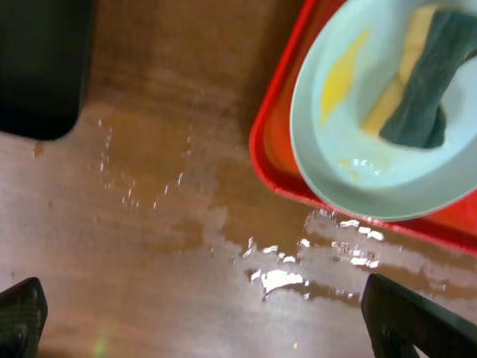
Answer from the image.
<question>If the fingertips moved straight toward the sponge at (429, 74) and could travel 10 centimeters, would they fall short of it?</question>
<answer>yep</answer>
<question>In this gripper-camera view, which is farther from the fingertips: the red tray at (278, 141) or the plate at (385, 170)?</question>
<answer>plate</answer>
